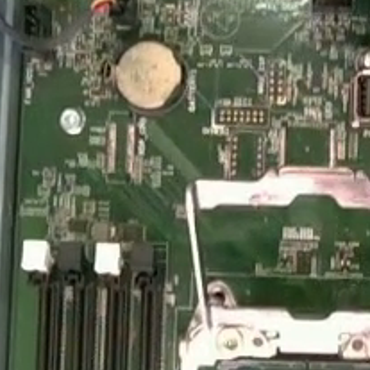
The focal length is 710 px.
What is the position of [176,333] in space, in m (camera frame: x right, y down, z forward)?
(-0.002, 0.045, 0.218)

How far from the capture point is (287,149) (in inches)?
8.47

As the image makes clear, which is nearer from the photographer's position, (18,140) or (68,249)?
(68,249)

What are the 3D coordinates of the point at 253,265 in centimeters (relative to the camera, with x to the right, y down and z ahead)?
(2.1, 2.4, 21.6)

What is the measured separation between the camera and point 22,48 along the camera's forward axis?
0.228 meters

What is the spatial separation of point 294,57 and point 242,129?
0.027m

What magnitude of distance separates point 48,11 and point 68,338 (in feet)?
0.327

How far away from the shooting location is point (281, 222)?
0.215m

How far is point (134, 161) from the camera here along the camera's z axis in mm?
223

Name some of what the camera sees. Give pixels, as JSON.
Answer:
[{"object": "cpu cover", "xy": [310, 193]}]

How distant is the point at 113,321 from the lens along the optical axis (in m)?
0.219

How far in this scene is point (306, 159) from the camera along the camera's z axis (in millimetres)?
214

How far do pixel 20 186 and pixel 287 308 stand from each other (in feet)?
0.293

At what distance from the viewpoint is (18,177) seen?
0.228m

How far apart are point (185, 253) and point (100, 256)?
1.08 inches

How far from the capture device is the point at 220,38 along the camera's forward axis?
219mm
